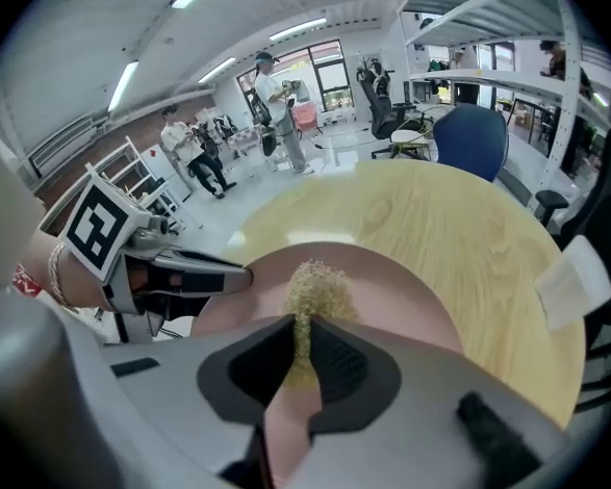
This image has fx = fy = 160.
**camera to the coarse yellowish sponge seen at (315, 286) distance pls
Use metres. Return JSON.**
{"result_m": 0.116}

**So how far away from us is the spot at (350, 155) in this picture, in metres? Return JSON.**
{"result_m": 2.220}

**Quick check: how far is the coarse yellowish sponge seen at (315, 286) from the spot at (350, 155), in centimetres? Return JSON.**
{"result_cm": 264.3}

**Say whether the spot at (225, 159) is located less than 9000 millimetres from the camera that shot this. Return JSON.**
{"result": true}

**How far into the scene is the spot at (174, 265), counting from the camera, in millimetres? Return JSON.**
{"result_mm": 111}

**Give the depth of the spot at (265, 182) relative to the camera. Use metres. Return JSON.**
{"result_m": 2.399}

